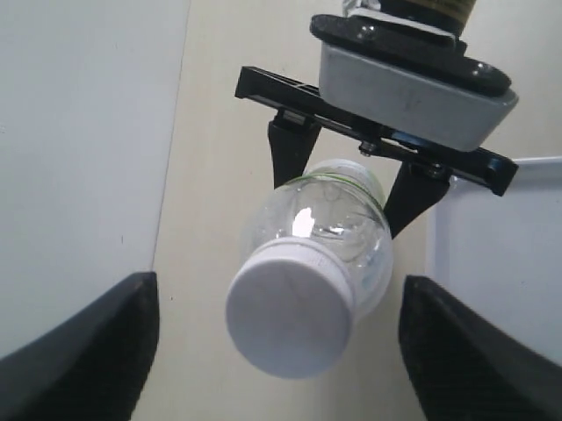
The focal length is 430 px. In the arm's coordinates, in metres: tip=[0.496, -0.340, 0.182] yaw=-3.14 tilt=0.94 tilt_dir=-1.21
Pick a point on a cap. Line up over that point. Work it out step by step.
Cap: at (290, 320)
Going straight down, the gripper lands at: (285, 306)
Error right in the image: about 0.002 m
Error up in the image: about -0.004 m
Image right, in the arm's axes = (cos(yaw), sin(yaw)) = (cos(-3.14), sin(-3.14)) = (-1.000, -0.002)
Image up, in the arm's axes = (-sin(yaw), cos(yaw)) = (0.002, -1.000)
Move = error right * image right + error up * image up = 0.002 * (-1.000, -0.002) + (-0.004) * (0.002, -1.000) = (-0.002, 0.004) m
Target = tip + move = (0.496, -0.340) + (-0.002, 0.004) = (0.494, -0.336) m
Distance to move = sqrt((-0.002)^2 + 0.004^2) = 0.004 m
Lined up already (within 0.02 m)? 0.004 < 0.02, so yes
